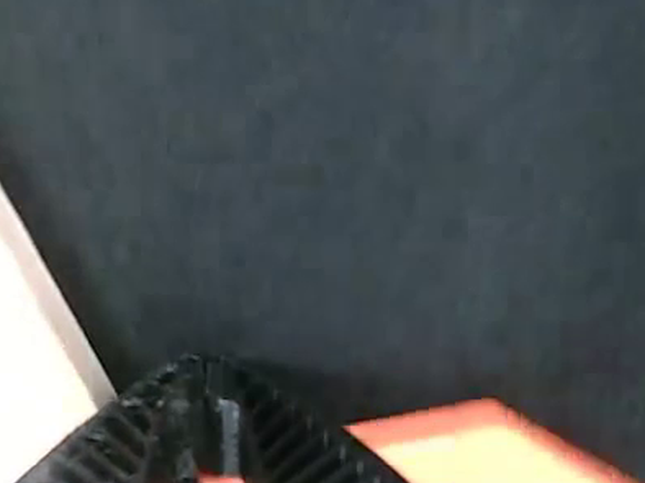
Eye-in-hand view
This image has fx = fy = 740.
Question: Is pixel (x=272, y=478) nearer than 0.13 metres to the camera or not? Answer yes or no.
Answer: Yes

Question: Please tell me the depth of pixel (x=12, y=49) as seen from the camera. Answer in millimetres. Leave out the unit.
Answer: 93

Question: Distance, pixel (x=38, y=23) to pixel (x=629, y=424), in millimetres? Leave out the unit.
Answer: 108

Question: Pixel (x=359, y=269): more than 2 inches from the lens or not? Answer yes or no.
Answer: Yes

